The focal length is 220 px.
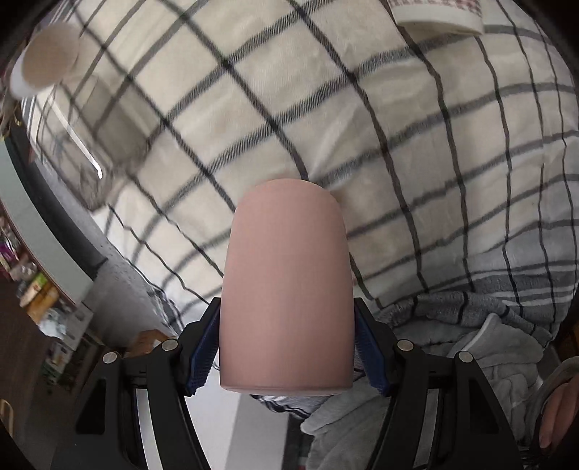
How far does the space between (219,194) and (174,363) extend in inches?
4.94

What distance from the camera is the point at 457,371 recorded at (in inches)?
2.07

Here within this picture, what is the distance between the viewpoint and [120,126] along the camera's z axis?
0.11 m

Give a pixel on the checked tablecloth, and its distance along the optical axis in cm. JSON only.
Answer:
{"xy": [362, 126], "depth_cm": 11.6}

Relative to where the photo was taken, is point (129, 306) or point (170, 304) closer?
point (170, 304)

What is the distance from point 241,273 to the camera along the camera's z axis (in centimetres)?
9.7

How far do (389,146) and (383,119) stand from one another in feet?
0.06

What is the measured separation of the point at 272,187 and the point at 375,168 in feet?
0.23

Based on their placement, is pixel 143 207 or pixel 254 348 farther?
pixel 143 207

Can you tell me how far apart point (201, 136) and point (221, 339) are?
0.13 metres

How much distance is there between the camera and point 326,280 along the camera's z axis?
94 millimetres

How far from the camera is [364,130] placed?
118mm

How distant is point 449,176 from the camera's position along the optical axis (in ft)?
0.41

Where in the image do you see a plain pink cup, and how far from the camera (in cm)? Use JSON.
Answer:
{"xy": [287, 289], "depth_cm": 8.8}

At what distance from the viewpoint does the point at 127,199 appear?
16.8cm

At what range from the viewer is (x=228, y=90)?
11.0cm

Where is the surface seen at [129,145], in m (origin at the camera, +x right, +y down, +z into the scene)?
(-0.108, -0.069, 0.113)

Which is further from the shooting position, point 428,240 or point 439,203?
point 428,240

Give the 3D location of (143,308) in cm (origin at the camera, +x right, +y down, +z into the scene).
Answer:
(-109.3, 48.3, 139.9)
